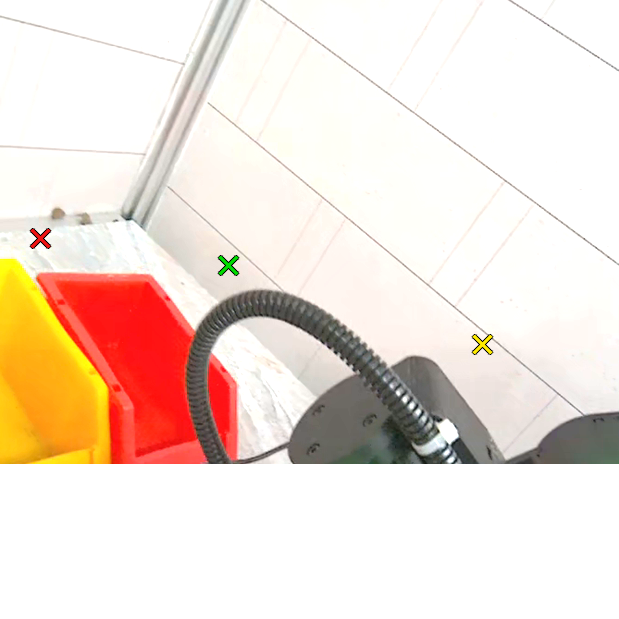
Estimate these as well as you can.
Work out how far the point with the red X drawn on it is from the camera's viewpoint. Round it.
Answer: approximately 0.64 meters
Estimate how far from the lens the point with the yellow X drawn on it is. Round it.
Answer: approximately 0.68 meters
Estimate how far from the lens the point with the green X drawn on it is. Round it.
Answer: approximately 0.80 meters
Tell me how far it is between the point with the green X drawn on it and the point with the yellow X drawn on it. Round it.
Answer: approximately 0.33 meters
